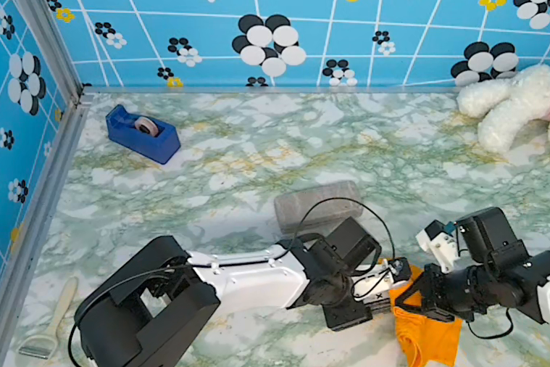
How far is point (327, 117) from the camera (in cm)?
118.7
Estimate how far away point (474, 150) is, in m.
1.12
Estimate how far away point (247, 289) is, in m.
0.56
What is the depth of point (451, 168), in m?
1.09
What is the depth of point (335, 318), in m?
0.81
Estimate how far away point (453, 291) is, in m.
0.75
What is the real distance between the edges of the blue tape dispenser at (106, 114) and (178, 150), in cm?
16.5
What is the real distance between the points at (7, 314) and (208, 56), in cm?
63.4
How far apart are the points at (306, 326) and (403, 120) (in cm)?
50.3
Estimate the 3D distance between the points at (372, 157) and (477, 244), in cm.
41.4
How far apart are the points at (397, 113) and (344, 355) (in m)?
0.54
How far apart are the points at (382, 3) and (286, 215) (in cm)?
47.5
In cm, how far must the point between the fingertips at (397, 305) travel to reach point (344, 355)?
11.9
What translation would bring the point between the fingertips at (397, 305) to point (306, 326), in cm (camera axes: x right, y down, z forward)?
-14.2, 4.8, 4.5
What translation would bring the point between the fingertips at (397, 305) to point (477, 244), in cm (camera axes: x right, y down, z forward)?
8.6, -12.0, -12.1
